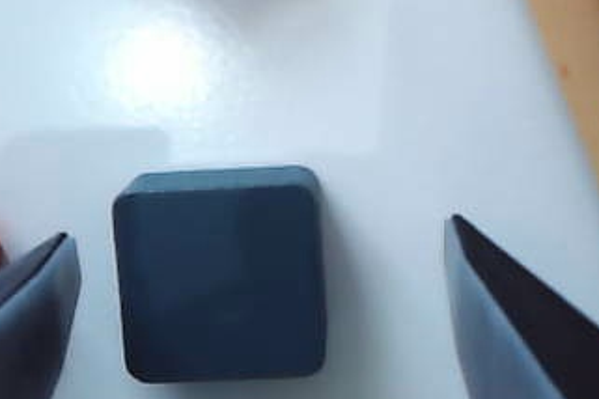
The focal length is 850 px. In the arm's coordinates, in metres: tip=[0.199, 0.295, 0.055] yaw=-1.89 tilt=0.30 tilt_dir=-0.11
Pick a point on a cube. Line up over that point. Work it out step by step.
Cube: pixel (221, 271)
Going straight down, the gripper lands at: (258, 249)
Gap right in the image ≈ -0.005 m
Gap up in the image ≈ -0.003 m
Image right, in the arm's axes = (cos(yaw), sin(yaw)) = (cos(-1.89), sin(-1.89)) = (-0.314, -0.949)
Image up, in the arm's axes = (-sin(yaw), cos(yaw)) = (0.949, -0.314)
Move = gap right × image right + gap up × image up = -0.005 × (-0.314, -0.949) + (-0.003) × (0.949, -0.314) = (-0.001, 0.006) m
New position = tip + move = (0.199, 0.295) + (-0.001, 0.006) = (0.198, 0.301) m
Distance to move = √((-0.001)² + 0.006²) = 0.006 m
Lined up before the move (within 0.02 m)? 0.006 < 0.02, so yes
